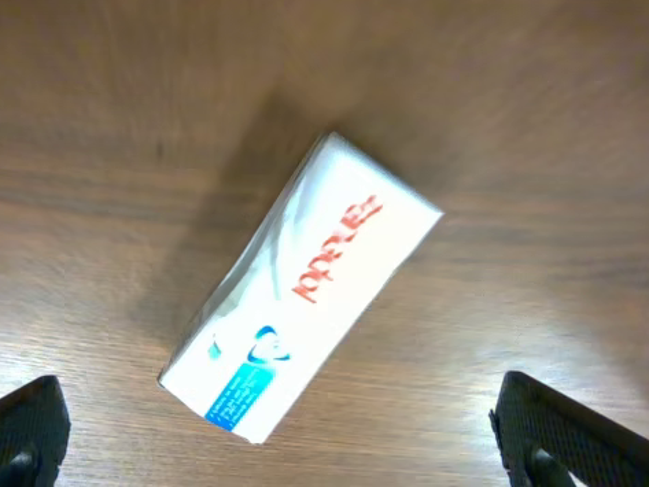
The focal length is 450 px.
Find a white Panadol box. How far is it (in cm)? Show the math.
Position in the image: (349, 220)
Edges: (196, 412), (386, 171)
Apparent size = √((386 - 196)² + (412 - 171)²) = 307 px
Real size ≈ 11.9 cm
Depth = focal length × real size / apparent size = 450 × 11.9 / 307 = 17.4 cm
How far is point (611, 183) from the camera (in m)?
0.19
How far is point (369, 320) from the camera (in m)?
0.20
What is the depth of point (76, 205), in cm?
19.0
